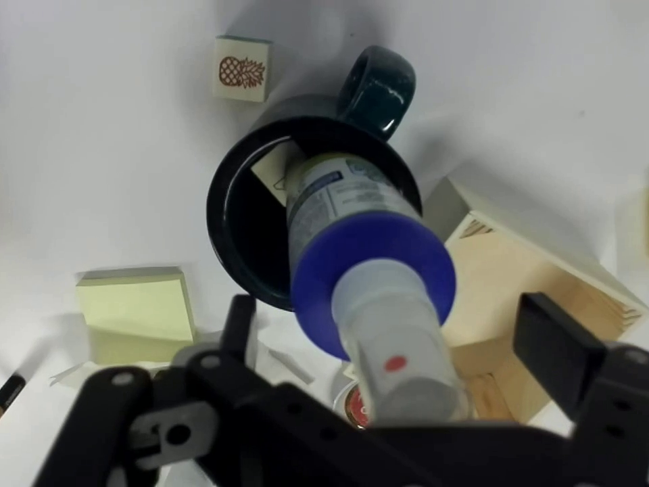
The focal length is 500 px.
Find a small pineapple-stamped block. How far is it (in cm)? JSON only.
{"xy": [241, 71], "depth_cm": 27.0}
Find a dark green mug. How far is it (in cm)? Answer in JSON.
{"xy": [245, 236], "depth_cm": 26.2}
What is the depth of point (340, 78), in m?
0.299
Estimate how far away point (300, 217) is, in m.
0.184
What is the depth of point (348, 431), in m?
0.085
